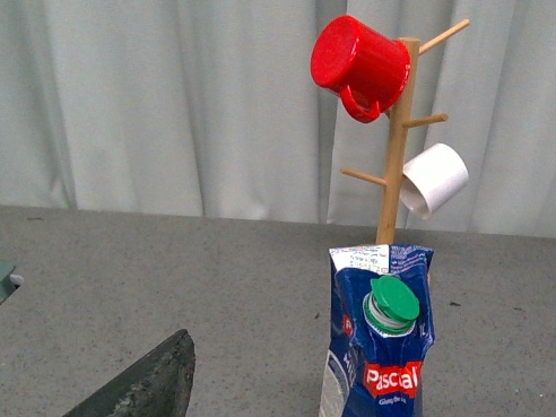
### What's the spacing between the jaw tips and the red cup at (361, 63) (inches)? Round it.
About 14 inches

